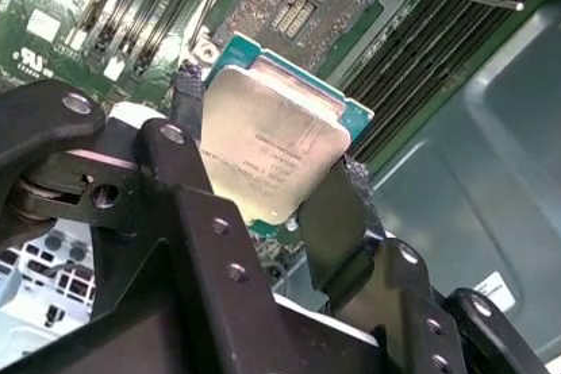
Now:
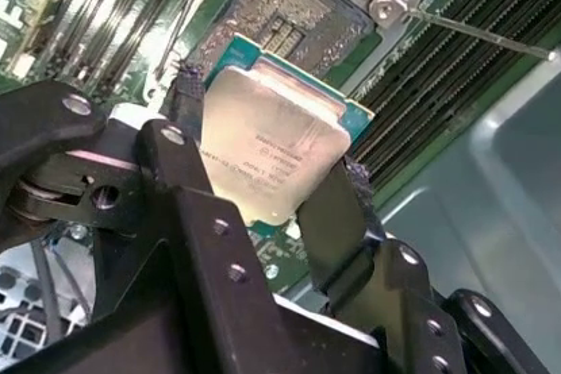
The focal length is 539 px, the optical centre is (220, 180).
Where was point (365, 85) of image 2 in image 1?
[370, 50]
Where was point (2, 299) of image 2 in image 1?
[50, 258]
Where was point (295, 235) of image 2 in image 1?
hidden
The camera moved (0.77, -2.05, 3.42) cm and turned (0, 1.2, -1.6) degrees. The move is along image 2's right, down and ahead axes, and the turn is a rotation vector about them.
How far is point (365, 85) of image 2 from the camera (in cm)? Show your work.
Match in image 1: (370, 50)
Lens distortion: small
Without the rotation = (370, 50) rotated by (0, -1.2, 1.6) degrees = (361, 55)
Shift in y = 55 − 85 = -30 px
Pixels from centre = 55 − 180 = -125 px
Depth = (focal length × move down − pixels from centre × move ahead) / shift = (539 × (-2.05) − (-125) × 3.42) / (-30) = (-1104.95 − (-427.5)) / (-30) = -677.45 / (-30) = 22.6 cm
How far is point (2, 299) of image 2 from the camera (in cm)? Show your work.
Match in image 1: (50, 258)
Lens distortion: small
Without the rotation = (50, 258) rotated by (0, -1.2, 1.6) degrees = (35, 254)
Shift in y = 254 − 299 = -45 px
Pixels from centre = 254 − 180 = 74 px
Depth = (focal length × move down − pixels from centre × move ahead) / shift = (539 × (-2.05) − 74 × 3.42) / (-45) = (-1104.95 − 253.08) / (-45) = -1358.03 / (-45) = 30.2 cm
